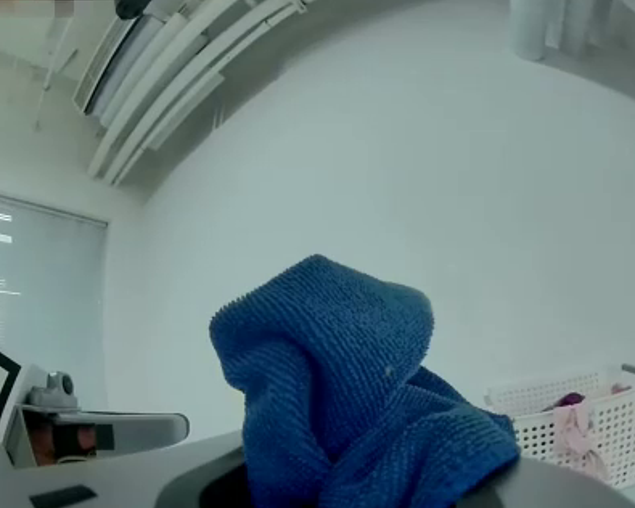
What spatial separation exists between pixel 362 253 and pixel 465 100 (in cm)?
64.1

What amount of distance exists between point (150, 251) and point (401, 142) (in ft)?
6.085

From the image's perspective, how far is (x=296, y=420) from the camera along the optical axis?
5.6 cm

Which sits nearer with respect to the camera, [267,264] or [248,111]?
[267,264]

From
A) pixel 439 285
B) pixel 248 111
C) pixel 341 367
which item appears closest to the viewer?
pixel 341 367

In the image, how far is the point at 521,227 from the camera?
53.5 cm

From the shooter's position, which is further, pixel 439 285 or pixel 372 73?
pixel 372 73

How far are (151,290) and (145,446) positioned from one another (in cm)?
179.7

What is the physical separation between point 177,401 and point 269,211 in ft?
3.938

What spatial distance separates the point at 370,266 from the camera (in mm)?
746

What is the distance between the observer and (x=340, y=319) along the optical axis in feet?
0.231

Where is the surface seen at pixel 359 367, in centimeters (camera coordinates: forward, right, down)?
(6.4, 1.2, 3.2)

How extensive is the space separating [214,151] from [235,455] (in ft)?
5.555

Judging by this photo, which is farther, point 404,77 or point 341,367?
point 404,77

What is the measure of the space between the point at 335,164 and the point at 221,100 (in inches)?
52.75

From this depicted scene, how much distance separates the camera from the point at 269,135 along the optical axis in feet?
3.909

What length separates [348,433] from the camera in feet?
0.193

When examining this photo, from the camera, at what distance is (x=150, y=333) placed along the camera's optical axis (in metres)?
1.479

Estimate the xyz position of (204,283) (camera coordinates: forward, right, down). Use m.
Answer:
(1.192, -0.581, 0.140)

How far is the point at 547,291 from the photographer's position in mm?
462

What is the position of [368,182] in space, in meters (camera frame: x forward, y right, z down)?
(0.822, 0.173, -0.247)

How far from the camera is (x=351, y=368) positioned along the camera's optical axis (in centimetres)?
6.4

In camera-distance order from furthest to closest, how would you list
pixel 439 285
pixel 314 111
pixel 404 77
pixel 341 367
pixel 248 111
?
pixel 248 111 > pixel 314 111 > pixel 404 77 > pixel 439 285 > pixel 341 367
